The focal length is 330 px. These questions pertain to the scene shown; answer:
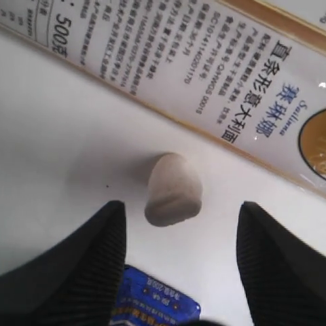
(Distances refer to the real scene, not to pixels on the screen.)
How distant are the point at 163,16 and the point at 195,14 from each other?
1.0 cm

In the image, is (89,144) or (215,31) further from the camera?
(89,144)

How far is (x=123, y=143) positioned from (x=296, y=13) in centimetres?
8.4

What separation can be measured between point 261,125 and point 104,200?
0.082m

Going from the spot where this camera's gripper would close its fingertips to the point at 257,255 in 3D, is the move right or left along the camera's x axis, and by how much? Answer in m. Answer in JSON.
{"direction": "right", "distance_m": 0.020}

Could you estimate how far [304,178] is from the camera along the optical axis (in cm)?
12.5

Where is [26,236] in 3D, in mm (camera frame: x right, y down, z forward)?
(-69, 37, 176)

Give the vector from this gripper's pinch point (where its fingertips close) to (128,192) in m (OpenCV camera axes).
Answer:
(-0.023, -0.015, 0.035)

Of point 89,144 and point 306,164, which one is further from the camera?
point 89,144

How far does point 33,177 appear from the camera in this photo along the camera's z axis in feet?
0.537

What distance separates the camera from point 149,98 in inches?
4.95

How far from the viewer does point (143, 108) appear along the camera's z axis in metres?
0.141

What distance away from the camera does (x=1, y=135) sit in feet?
0.521

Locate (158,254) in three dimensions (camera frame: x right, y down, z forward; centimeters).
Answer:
(-0.2, 4.4, 16.5)

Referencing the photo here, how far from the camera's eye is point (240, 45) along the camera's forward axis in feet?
0.353

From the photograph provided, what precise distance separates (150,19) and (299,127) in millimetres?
63

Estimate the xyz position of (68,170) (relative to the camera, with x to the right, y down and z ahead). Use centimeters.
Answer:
(-4.4, 0.4, 15.9)

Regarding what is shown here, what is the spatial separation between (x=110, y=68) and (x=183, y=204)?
0.056 metres

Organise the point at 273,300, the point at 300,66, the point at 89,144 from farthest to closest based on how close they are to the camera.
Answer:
the point at 89,144 > the point at 300,66 > the point at 273,300

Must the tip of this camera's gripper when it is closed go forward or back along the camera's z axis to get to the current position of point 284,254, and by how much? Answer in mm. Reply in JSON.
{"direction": "back", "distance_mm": 41}

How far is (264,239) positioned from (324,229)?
0.229 ft

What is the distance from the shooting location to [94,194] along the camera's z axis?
0.526 ft

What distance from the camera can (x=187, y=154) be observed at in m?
0.144

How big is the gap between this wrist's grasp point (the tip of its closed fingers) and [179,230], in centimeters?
3.7

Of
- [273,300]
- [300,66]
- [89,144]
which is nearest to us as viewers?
[273,300]

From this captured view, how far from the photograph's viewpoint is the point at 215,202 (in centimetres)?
15.0

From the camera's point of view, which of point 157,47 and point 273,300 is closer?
point 273,300
